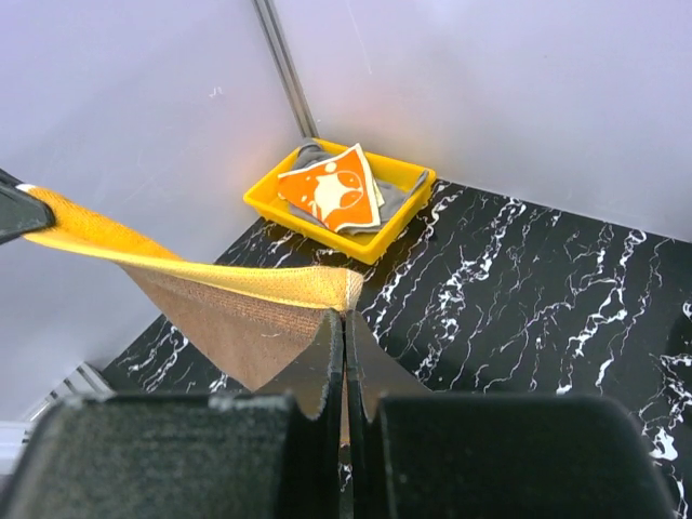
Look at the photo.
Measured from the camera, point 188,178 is 878 millimetres away.
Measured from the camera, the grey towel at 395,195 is 889 millimetres away.
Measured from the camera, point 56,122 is 668 millimetres away.
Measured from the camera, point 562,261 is 726 millimetres away.
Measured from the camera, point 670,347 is 591 millimetres away.
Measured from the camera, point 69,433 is 32 millimetres away.
